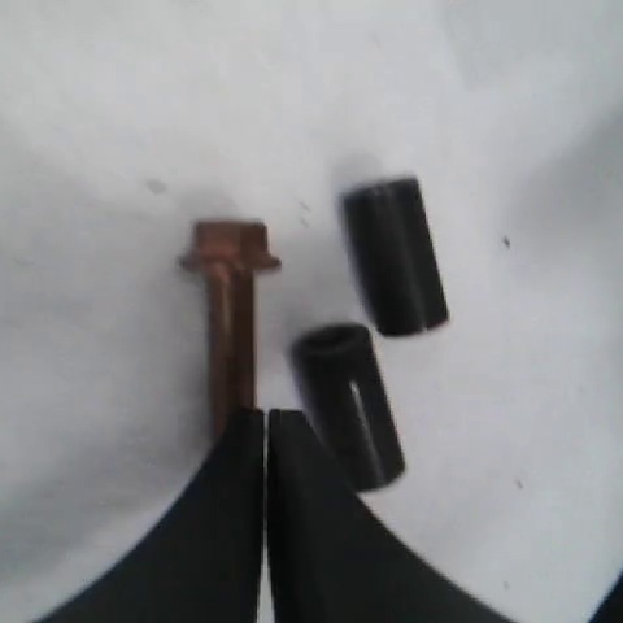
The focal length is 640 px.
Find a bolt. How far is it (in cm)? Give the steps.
Location: (230, 252)
Edge pixels: (222, 221), (255, 390)
Span in pixels = √((255 - 222)² + (390 - 221)²) = 172 px
Real span ≈ 3.5 cm
Depth = focal length × real span / span in pixels = 640 × 3.5 / 172 = 13.0 cm
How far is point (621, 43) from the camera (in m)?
0.198
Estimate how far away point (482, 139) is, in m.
0.168
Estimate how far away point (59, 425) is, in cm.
11.5
